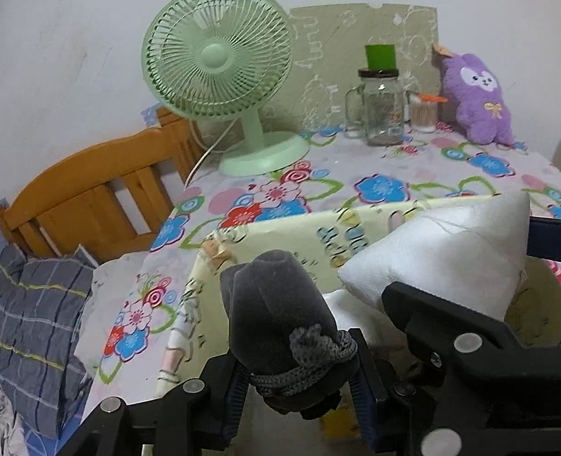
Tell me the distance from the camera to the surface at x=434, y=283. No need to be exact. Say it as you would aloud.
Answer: Ninety millimetres
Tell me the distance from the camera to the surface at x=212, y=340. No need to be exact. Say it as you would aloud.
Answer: One hundred forty millimetres
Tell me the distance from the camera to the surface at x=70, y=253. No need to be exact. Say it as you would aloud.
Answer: Eight hundred four millimetres
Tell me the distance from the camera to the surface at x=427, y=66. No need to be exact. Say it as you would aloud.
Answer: Four hundred ninety-five millimetres
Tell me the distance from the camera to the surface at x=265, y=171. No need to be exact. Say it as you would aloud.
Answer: Four hundred seventy-two millimetres
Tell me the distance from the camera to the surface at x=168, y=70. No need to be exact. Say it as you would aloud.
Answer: Three hundred thirty-four millimetres
